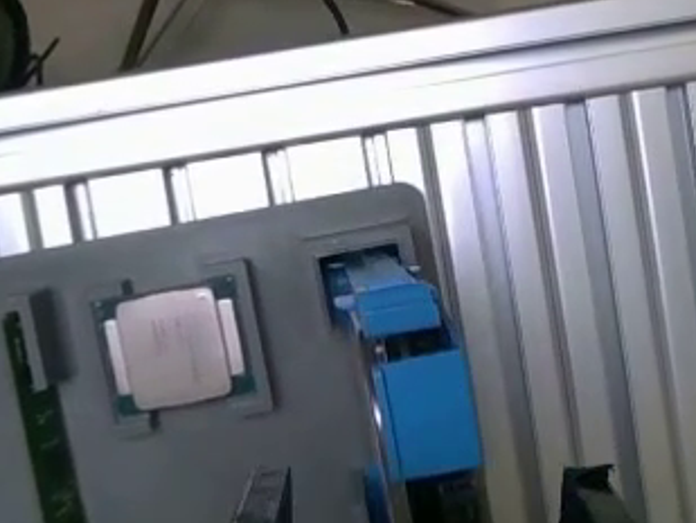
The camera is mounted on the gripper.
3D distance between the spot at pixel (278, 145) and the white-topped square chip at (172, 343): 9 centimeters.
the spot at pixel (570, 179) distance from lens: 36 centimeters.
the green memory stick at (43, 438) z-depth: 33 centimeters.
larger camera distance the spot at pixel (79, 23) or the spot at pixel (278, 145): The spot at pixel (79, 23).
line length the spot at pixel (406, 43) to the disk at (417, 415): 20 centimeters.
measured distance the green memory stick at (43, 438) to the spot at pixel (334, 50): 19 centimeters.
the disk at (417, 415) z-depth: 20 centimeters.
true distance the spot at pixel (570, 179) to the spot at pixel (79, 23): 95 centimeters.
